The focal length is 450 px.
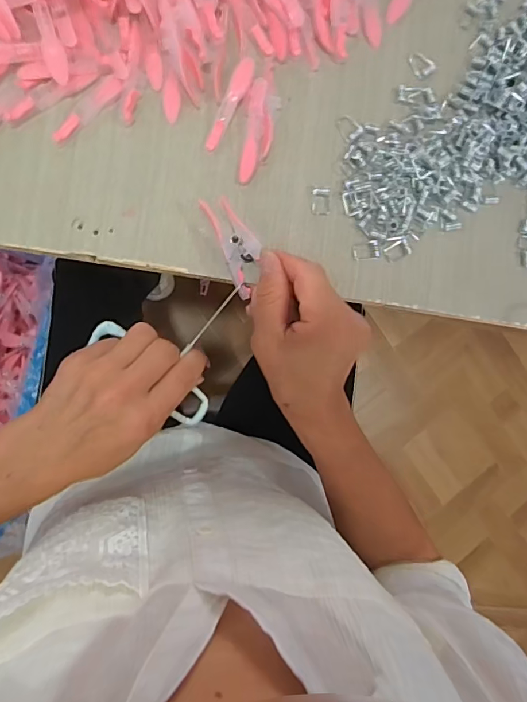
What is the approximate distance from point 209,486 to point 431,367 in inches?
36.92

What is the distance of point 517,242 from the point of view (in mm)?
401

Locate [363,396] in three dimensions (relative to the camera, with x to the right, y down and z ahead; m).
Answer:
(0.246, 0.113, 1.121)

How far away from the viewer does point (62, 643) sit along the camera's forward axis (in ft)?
0.712

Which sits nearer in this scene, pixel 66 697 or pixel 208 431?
pixel 66 697

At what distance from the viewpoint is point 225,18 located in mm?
354

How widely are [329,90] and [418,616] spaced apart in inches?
15.58

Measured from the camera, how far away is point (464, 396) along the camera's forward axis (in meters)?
1.175

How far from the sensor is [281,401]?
326mm

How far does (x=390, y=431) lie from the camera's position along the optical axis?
44.69 inches

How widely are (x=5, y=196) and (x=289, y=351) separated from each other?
9.31 inches

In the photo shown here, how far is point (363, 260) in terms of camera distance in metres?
0.378

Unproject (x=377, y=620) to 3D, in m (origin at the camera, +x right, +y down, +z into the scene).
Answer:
(0.062, 0.148, 0.249)

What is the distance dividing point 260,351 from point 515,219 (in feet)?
0.875

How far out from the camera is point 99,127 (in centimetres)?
34.4

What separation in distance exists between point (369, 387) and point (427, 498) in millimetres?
333

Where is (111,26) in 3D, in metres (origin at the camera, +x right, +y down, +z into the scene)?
(-0.113, -0.243, 0.339)

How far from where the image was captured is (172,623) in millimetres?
220

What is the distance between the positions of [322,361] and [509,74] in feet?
1.009

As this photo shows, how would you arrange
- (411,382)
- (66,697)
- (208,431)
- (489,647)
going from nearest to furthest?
(66,697) < (489,647) < (208,431) < (411,382)

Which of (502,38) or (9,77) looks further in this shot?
(502,38)

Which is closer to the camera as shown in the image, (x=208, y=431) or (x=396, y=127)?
(x=396, y=127)

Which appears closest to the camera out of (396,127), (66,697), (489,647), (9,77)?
(66,697)
